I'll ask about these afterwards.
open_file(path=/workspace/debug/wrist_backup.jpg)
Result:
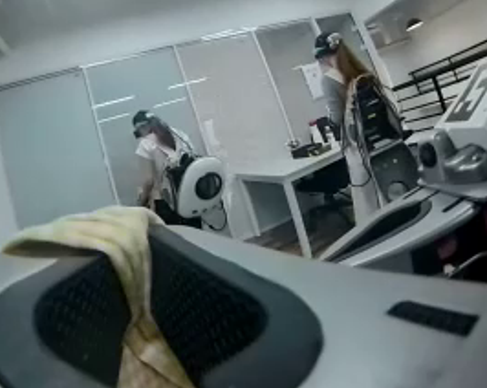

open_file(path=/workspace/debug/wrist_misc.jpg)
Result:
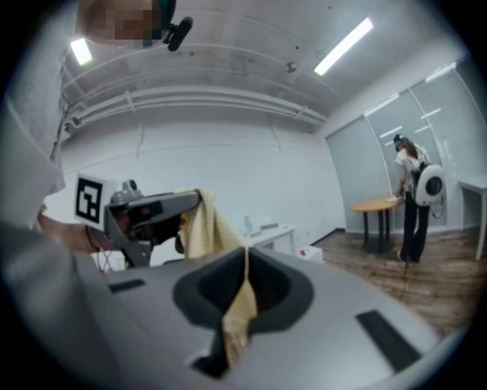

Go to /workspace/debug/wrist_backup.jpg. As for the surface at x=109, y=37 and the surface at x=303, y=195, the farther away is the surface at x=303, y=195.
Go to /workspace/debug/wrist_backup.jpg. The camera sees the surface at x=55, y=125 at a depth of 7.8 feet.
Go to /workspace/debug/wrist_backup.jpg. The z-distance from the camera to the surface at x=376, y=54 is 13.7 feet.
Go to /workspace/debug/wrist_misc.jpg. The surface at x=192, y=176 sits 5.1 feet from the camera.
